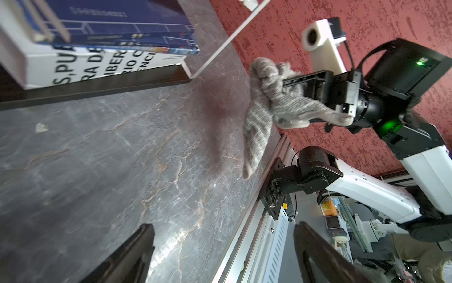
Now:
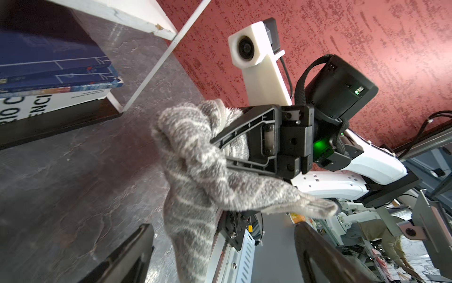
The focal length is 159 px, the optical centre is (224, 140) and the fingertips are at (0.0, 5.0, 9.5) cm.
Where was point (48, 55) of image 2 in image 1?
[160, 19]
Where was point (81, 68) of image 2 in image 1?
[177, 33]
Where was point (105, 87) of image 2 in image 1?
[187, 53]
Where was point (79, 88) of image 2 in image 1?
[173, 50]
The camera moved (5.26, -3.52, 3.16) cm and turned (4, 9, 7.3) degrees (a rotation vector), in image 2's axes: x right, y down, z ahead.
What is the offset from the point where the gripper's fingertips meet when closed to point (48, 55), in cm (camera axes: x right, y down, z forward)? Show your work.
Same point in image 1: (160, 19)
Lens distortion: small
With the camera's turn undone = (160, 19) rotated by (-4, -9, -7.3) degrees = (118, 37)
Shift in x = 118 - 48 = 70 px
Pixels from centre = 118 - 224 = -106 px
Depth = (focal length · move right - pixels from centre · move ahead) / shift = (159 · 5.26 - (-106) · 3.16) / 70 = (836.34 - (-334.96)) / 70 = 1171.3 / 70 = 16.7 cm
Right of the camera ≈ -18.6 cm
Down from the camera ≈ -8.4 cm
Offset = (right, down, depth) - fingertips = (-18.6, -8.4, 16.7) - (0.0, 5.0, 9.5) = (-18.6, -13.4, 7.2) cm
If I closed now, would that point be between the fingertips? no
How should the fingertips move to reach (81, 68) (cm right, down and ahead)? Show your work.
Same point in image 1: (177, 33)
Lens distortion: small
With the camera's turn undone = (177, 33) rotated by (-4, -9, -7.3) degrees = (138, 50)
Shift in x = 138 - 81 = 57 px
Pixels from centre = 138 - 224 = -86 px
Depth = (focal length · move right - pixels from centre · move ahead) / shift = (159 · 5.26 - (-86) · 3.16) / 57 = (836.34 - (-271.76)) / 57 = 1108.1 / 57 = 19.4 cm
Right of the camera ≈ -17.4 cm
Down from the camera ≈ -8.3 cm
Offset = (right, down, depth) - fingertips = (-17.4, -8.3, 19.4) - (0.0, 5.0, 9.5) = (-17.4, -13.3, 9.9) cm
If I closed now, would that point be between the fingertips? no
